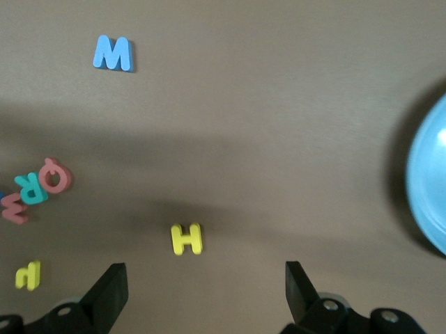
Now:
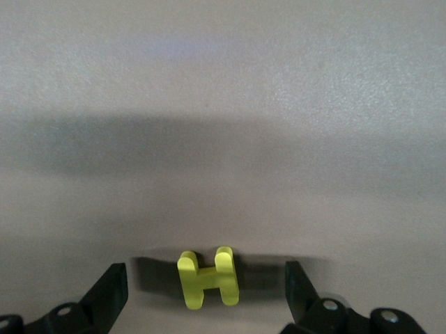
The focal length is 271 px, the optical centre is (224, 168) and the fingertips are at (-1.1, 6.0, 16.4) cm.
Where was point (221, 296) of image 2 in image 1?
[192, 248]
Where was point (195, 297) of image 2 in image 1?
[179, 247]
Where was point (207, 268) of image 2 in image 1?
[187, 233]
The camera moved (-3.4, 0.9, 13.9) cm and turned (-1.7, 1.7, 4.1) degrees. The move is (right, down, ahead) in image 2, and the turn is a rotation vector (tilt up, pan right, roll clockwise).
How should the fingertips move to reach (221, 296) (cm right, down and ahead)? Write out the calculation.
In image 1: (192, 248)
Lens distortion: small
Without the rotation = (192, 248) rotated by (1.7, -1.7, -4.1) degrees = (190, 242)
Disparity in y = 242 − 296 = -54 px
Pixels from centre = 242 − 168 = 74 px
Depth = (focal length × move down − pixels from centre × move ahead) ÷ disparity = (271 × 0.9 − 74 × 13.9) ÷ (-54) = (243.9 − 1028.6) ÷ (-54) = -784.7 ÷ (-54) = 14.5 cm
Right of the camera = (x − centre x) × depth ÷ focal length = (221 − 224) × 14.5 ÷ 271 = -0.2 cm
Down from the camera = (y − centre y) × depth ÷ focal length = (296 − 168) × 14.5 ÷ 271 = 6.8 cm
Offset = (right, down, depth) − fingertips = (-0.2, 6.8, 14.5) − (-1.1, 6.0, 16.4) = (0.9, 0.8, -1.9) cm
Between the fingers? yes
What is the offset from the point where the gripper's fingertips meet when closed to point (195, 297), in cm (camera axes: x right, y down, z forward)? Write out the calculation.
In image 1: (179, 247)
Lens distortion: small
Without the rotation = (179, 247) rotated by (1.7, -1.7, -4.1) degrees = (177, 242)
Disparity in y = 242 − 297 = -55 px
Pixels from centre = 242 − 168 = 74 px
Depth = (focal length × move down − pixels from centre × move ahead) ÷ disparity = (271 × 0.9 − 74 × 13.9) ÷ (-55) = (243.9 − 1028.6) ÷ (-55) = -784.7 ÷ (-55) = 14.3 cm
Right of the camera = (x − centre x) × depth ÷ focal length = (195 − 224) × 14.3 ÷ 271 = -1.5 cm
Down from the camera = (y − centre y) × depth ÷ focal length = (297 − 168) × 14.3 ÷ 271 = 6.8 cm
Offset = (right, down, depth) − fingertips = (-1.5, 6.8, 14.3) − (-1.1, 6.0, 16.4) = (-0.4, 0.8, -2.1) cm
Between the fingers? yes
